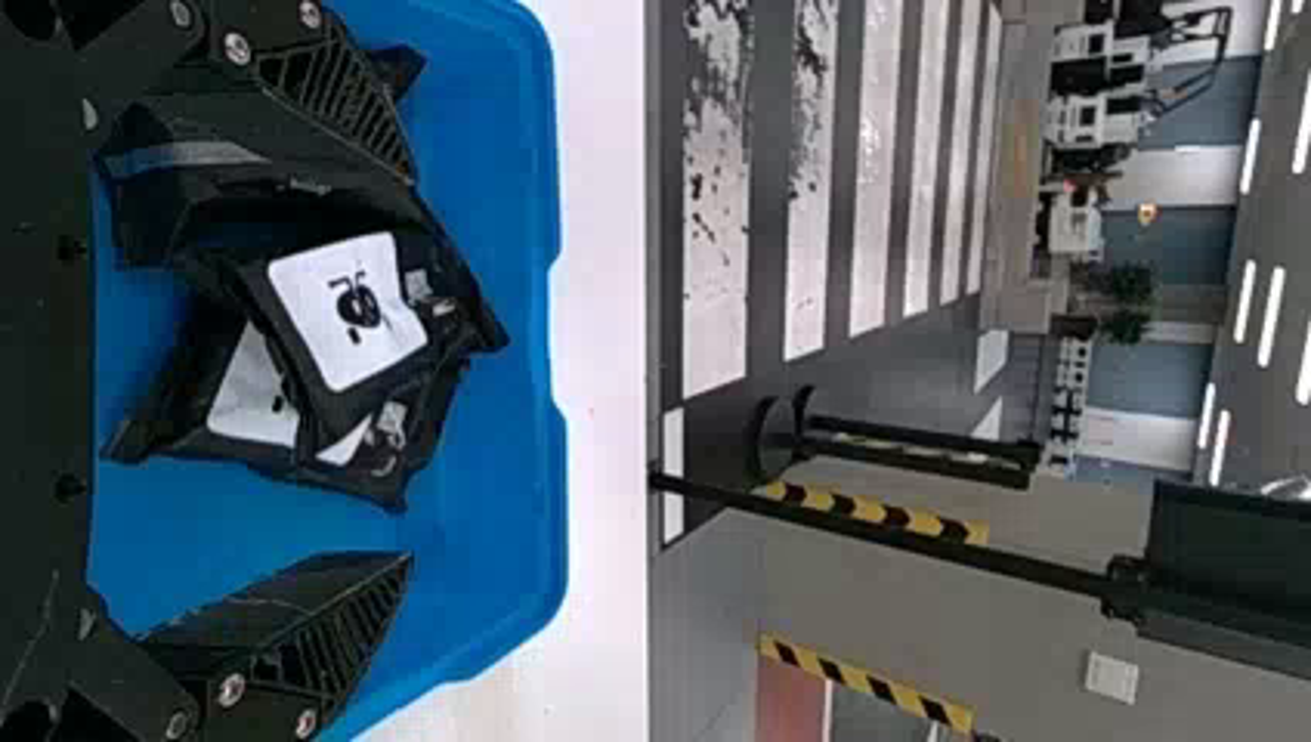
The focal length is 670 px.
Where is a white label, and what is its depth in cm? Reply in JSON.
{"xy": [335, 282], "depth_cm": 28.0}
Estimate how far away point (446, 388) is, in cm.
35.4
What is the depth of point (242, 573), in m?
0.304
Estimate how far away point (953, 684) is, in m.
2.253
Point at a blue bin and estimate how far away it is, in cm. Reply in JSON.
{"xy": [202, 527], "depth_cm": 28.6}
